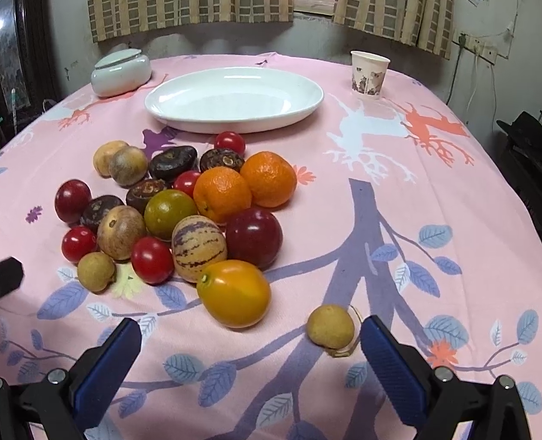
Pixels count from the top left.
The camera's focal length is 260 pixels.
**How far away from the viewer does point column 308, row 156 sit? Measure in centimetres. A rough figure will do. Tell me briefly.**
Looks like 28 cm.

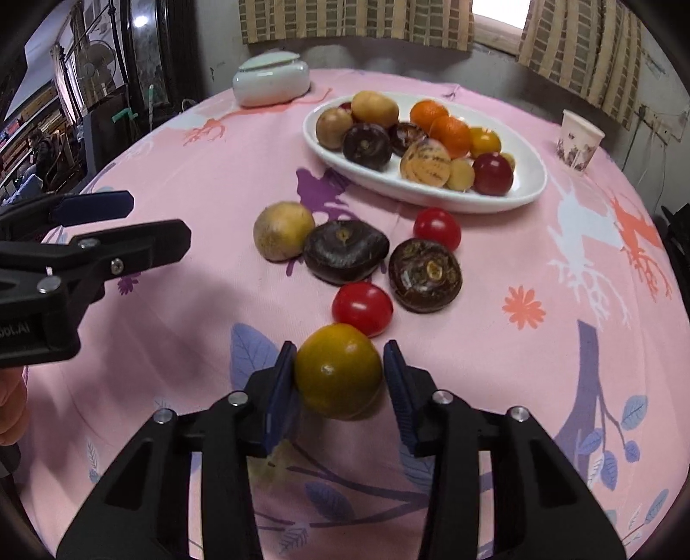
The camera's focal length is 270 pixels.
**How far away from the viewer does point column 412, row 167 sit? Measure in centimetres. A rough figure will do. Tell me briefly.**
Looks like 18 cm.

